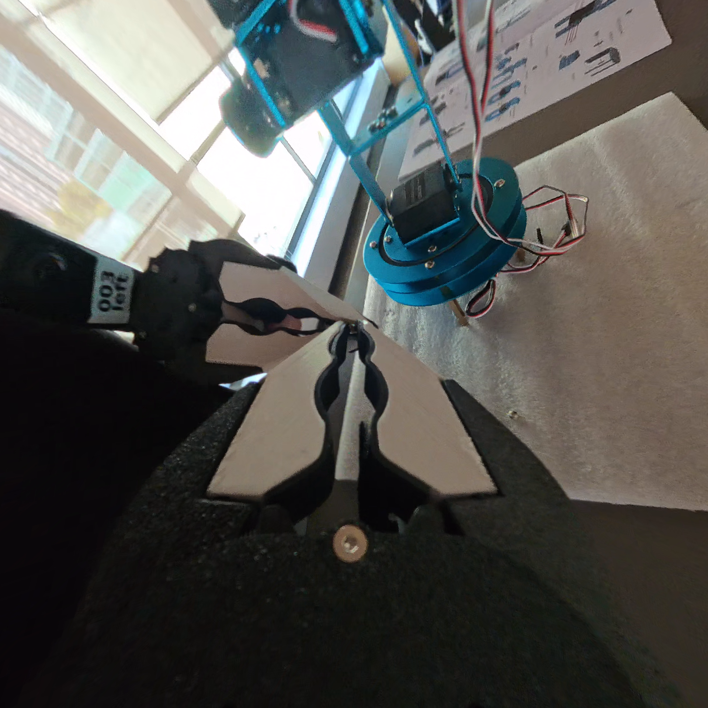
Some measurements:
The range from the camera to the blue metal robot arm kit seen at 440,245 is 0.206 m.
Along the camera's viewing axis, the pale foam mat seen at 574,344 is 0.192 m out.
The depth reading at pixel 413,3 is 2.172 m.
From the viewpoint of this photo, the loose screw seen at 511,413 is 0.193 m away.
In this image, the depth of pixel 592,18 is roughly 0.353 m.
